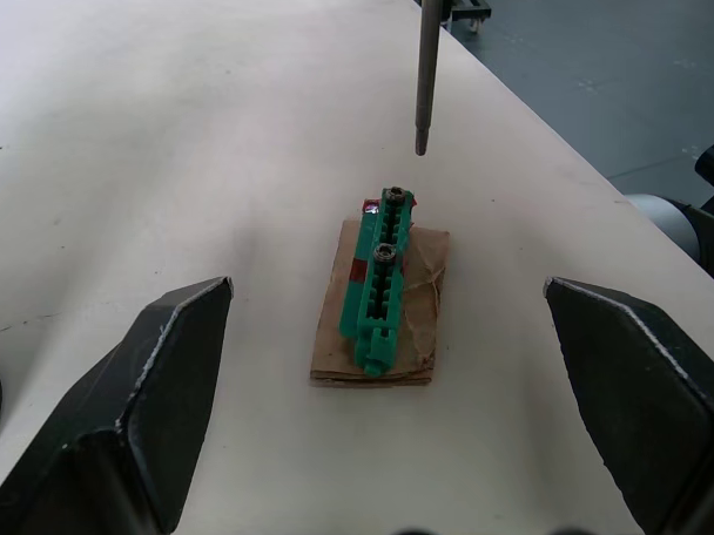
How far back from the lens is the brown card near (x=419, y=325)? 10.9 centimeters
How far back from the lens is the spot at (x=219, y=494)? 8.7 centimeters
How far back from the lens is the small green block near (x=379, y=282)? 10.7 centimeters
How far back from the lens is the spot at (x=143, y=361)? 6.4 centimeters
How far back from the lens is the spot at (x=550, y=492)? 8.5 centimeters
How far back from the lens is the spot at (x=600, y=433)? 7.8 centimeters
